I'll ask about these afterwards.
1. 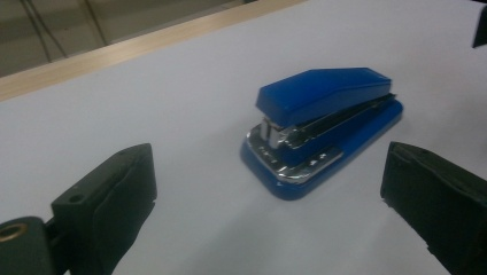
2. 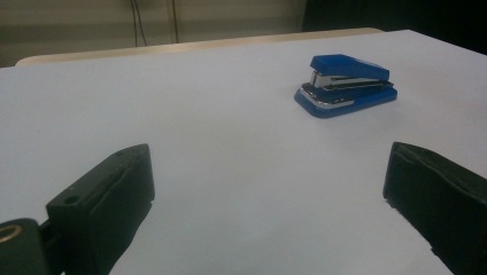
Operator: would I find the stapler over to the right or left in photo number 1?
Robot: right
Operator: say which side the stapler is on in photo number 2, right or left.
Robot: right
